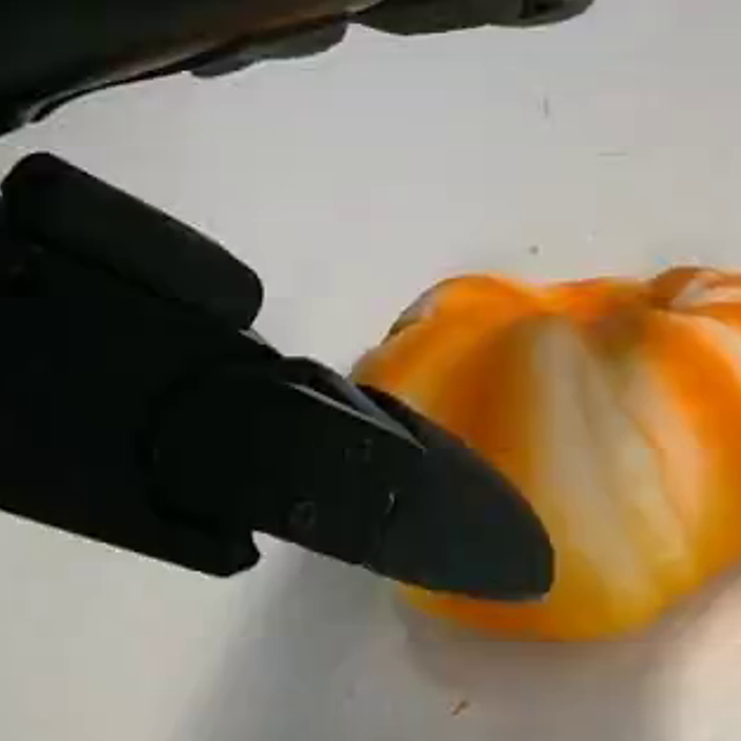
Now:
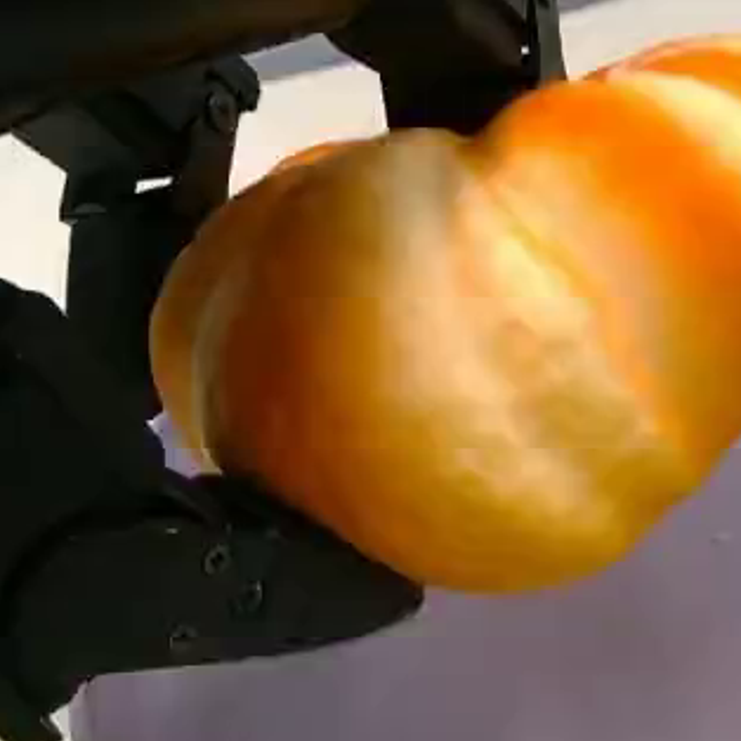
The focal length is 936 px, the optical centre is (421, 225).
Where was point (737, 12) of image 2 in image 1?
out of view
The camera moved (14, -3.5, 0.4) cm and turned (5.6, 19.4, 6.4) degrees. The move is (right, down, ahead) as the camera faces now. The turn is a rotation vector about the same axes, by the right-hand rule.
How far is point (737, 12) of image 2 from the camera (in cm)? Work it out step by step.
In image 1: out of view, so can't triangulate
Depth by eye ≈ 40.0 cm
